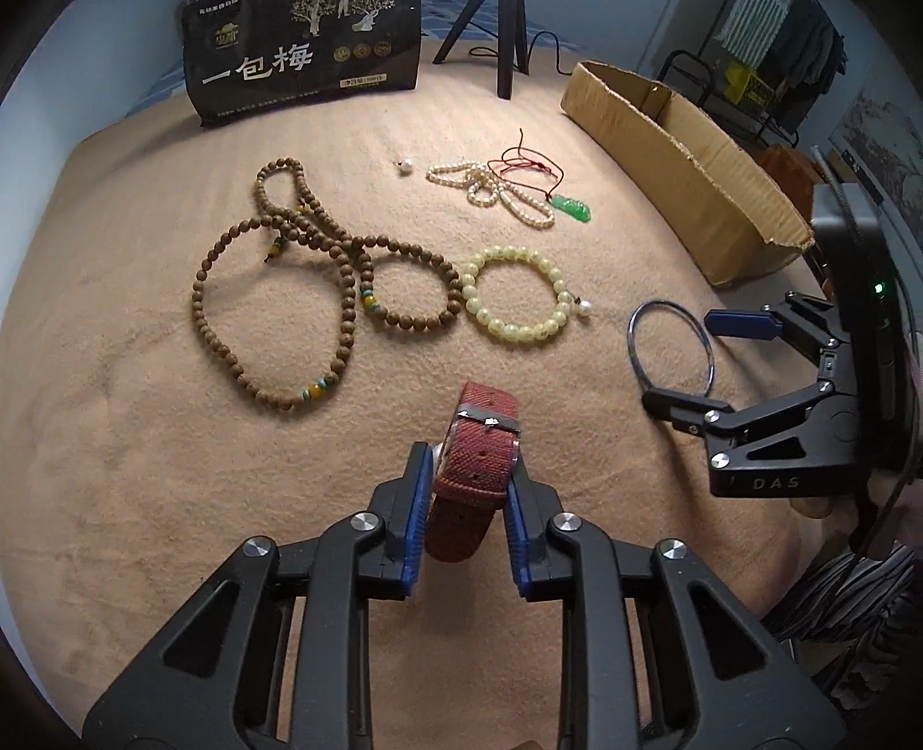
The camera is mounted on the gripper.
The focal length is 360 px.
If the camera's view of one object were obstructed by the other after lining them up, which would be getting obstructed, the red watch or the green pendant? Answer: the green pendant
If a horizontal line swept up the image from its bottom edge, which would it touch first, the red watch or the green pendant? Answer: the red watch
Scanning upward from the bottom edge of the image, which of the red watch or the green pendant do you hit last? Answer: the green pendant
